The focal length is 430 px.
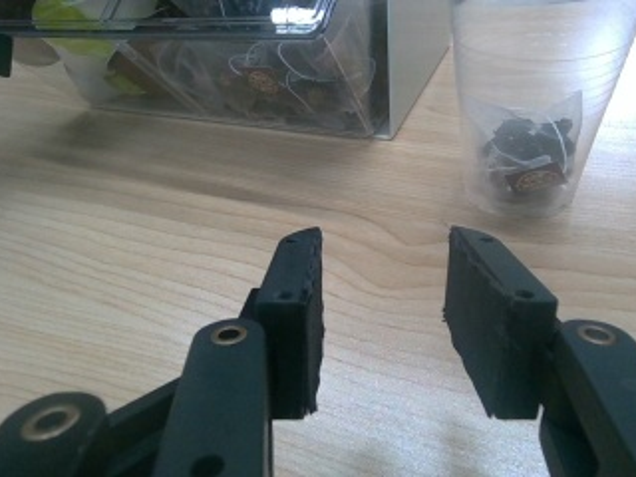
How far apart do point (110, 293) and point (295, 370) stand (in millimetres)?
156

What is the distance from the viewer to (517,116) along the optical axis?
0.490ft

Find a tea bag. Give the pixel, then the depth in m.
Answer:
(525, 158), 0.159 m

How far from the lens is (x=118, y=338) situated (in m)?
0.18

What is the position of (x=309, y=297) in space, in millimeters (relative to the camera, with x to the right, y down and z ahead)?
(-1, 10, 78)

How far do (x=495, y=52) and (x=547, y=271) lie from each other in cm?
8.3

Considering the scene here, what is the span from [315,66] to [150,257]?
120 millimetres

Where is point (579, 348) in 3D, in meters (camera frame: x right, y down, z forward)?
(0.040, 0.017, 0.063)

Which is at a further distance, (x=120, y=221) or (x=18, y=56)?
(x=18, y=56)

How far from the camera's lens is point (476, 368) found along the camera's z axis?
8.6cm

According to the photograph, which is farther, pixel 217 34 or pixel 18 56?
pixel 18 56

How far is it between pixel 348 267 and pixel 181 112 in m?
0.18

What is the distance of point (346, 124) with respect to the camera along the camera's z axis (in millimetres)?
236

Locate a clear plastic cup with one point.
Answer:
[535,98]

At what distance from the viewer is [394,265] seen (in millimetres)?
178

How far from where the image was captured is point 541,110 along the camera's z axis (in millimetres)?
144

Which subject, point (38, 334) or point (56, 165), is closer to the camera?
point (38, 334)

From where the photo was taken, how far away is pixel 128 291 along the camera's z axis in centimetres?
20.2

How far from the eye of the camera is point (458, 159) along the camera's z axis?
217mm
